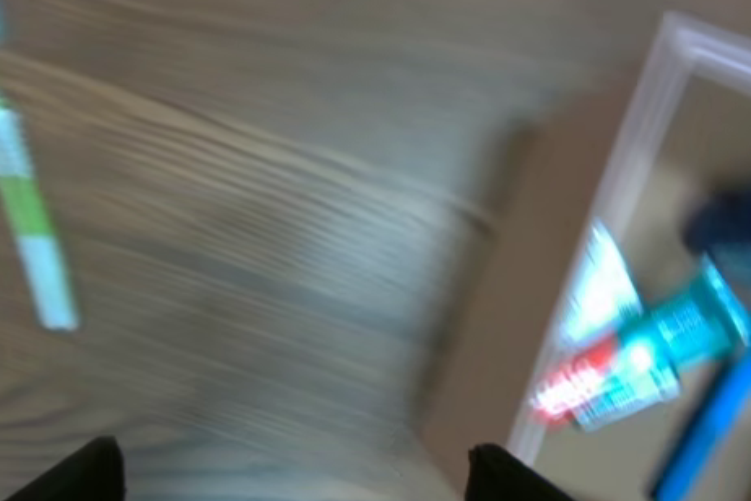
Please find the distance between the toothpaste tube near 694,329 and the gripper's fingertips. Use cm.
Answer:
roughly 25.0 cm
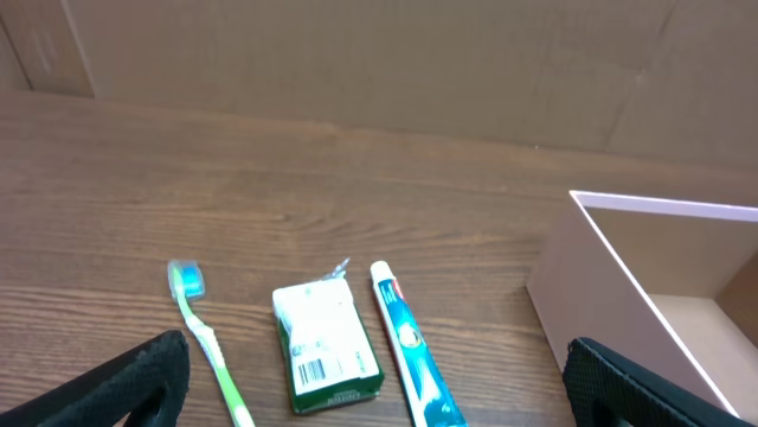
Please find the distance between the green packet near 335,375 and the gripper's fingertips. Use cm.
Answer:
roughly 15.0 cm
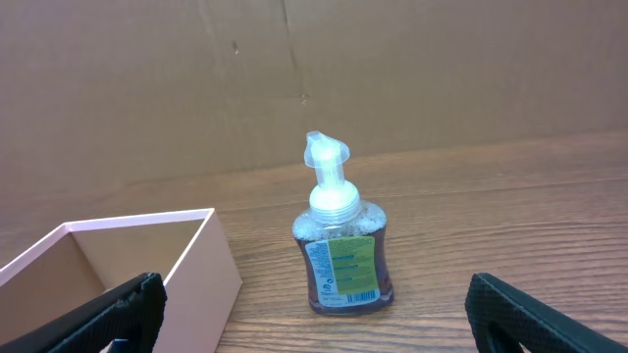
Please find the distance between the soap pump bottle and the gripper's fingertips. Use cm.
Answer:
roughly 16.8 cm
